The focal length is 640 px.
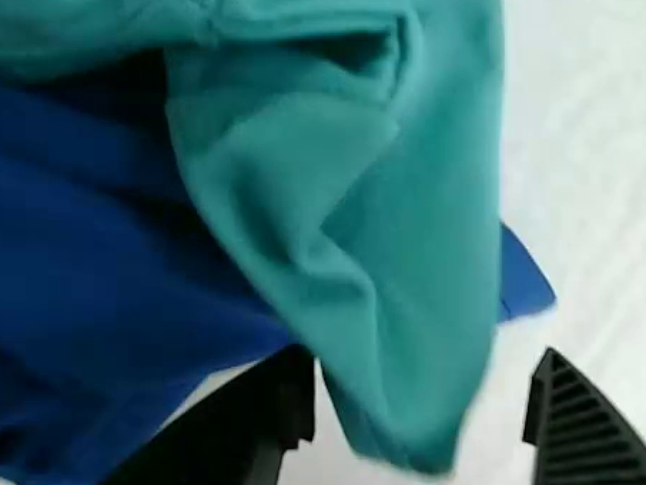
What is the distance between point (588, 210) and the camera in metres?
0.160

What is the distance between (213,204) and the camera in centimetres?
9.6

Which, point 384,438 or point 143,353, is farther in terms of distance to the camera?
point 143,353

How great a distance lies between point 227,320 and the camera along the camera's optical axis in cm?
13.0

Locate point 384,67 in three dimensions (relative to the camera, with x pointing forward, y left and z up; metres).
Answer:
(0.094, -0.009, 0.025)

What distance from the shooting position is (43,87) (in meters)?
0.118

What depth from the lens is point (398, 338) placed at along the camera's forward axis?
0.099m

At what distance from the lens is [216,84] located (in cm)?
10.0

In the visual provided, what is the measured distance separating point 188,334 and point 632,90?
0.377 ft

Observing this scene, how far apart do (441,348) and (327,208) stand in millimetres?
30

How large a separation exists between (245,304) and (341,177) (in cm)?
4.7

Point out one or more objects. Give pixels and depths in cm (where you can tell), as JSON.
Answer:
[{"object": "blue shirt", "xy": [47, 303], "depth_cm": 12.7}, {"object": "teal shirt", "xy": [360, 176]}]

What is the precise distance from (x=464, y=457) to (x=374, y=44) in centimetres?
13.0

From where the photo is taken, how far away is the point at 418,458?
0.326 ft

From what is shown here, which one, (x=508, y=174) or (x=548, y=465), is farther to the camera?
(x=508, y=174)

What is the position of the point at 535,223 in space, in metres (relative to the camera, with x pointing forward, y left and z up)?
(0.161, -0.054, 0.005)

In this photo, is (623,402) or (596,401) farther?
(623,402)

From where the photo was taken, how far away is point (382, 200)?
0.104 metres
